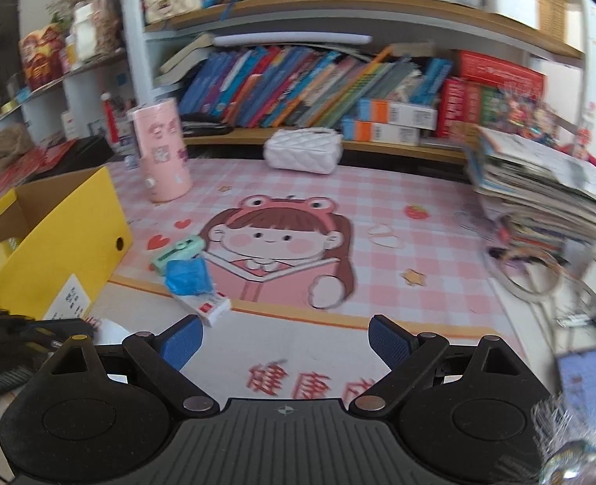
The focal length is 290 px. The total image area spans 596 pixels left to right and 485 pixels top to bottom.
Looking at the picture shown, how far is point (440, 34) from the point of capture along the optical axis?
0.484 metres

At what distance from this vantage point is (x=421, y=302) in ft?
0.885

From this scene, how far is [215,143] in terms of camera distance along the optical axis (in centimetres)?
60.6

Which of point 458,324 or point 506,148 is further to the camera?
point 506,148

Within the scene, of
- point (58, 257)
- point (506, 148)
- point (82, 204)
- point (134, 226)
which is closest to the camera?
point (58, 257)

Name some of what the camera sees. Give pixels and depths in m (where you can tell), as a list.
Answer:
- phone [582,376]
- white quilted purse [302,149]: 0.473 m
- tape ring [529,275]
- pink cylinder [162,149]: 0.405 m

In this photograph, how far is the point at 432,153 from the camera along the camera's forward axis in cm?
49.7

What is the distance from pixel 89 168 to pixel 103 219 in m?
0.526

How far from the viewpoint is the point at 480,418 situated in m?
0.046

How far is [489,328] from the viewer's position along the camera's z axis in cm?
23.4

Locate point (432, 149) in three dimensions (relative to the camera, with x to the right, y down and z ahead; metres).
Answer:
(0.264, -0.182, 0.510)

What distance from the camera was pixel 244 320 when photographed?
0.261 meters

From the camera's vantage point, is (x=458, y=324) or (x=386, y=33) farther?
(x=386, y=33)

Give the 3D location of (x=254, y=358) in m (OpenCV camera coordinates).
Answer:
(-0.035, 0.097, 0.229)

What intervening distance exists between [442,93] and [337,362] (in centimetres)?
53.7

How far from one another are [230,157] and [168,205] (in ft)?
0.717

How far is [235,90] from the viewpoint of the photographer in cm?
58.4

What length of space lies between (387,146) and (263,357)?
447 millimetres
